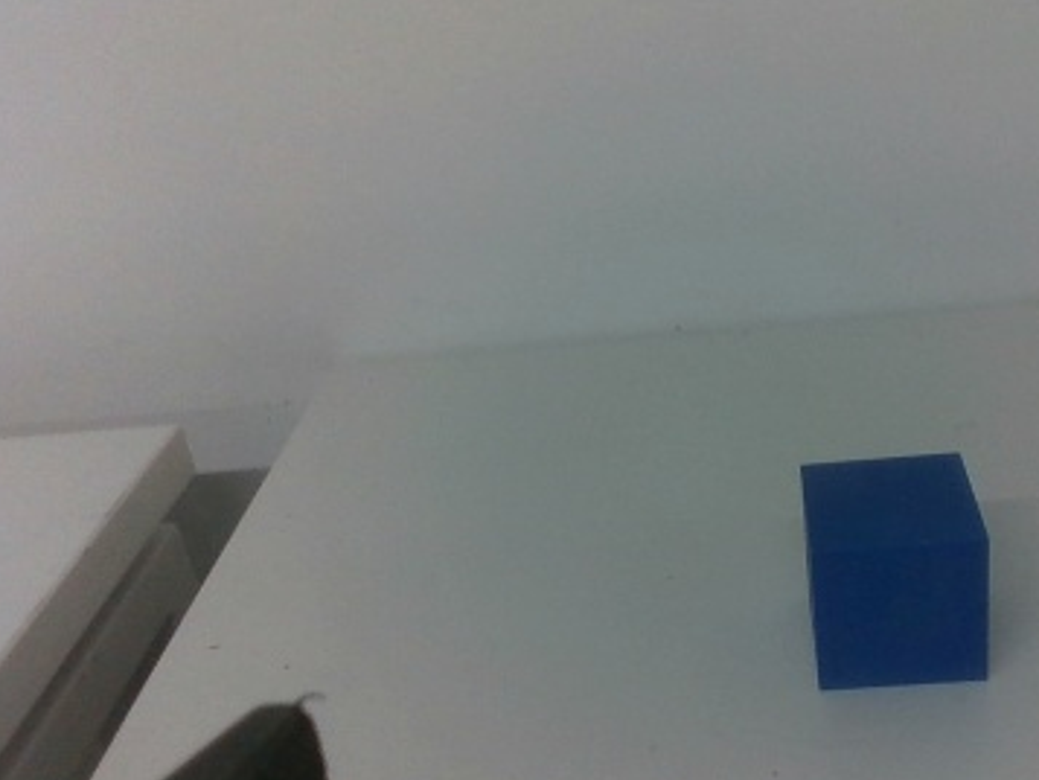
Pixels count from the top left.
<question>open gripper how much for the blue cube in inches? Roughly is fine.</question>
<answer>2</answer>
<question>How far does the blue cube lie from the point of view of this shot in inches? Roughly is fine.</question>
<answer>15</answer>
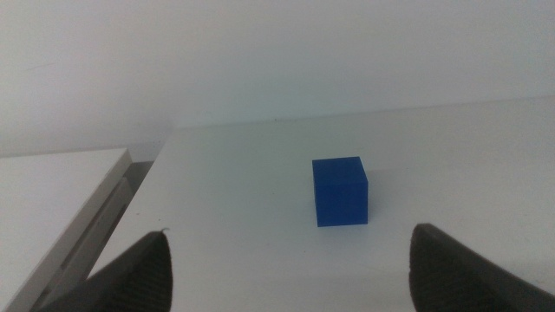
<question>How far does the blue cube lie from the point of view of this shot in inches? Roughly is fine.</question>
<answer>15</answer>
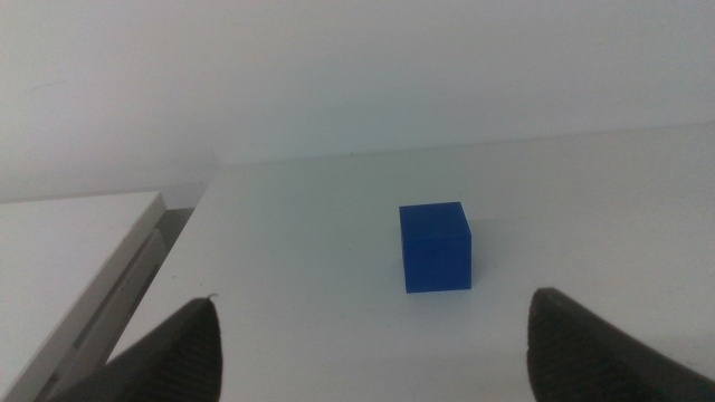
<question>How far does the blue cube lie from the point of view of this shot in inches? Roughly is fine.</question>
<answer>15</answer>
